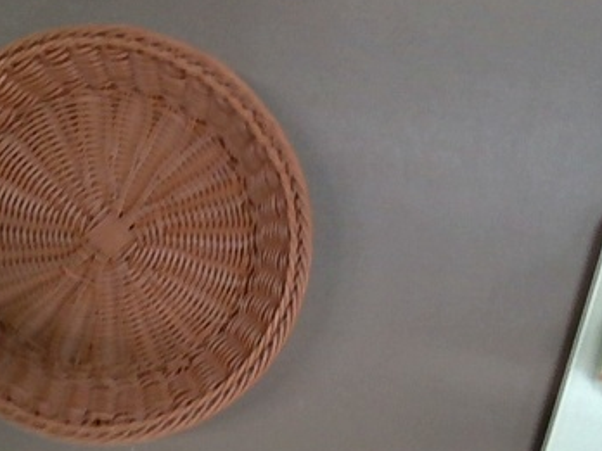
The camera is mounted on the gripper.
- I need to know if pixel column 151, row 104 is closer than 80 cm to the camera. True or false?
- true
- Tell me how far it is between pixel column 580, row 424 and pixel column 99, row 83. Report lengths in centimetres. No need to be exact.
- 47 cm
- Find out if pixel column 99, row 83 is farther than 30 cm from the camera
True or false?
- true
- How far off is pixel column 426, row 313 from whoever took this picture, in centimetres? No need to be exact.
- 55 cm
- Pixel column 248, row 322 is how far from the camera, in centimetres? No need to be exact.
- 50 cm
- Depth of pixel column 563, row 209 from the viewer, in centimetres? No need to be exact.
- 55 cm
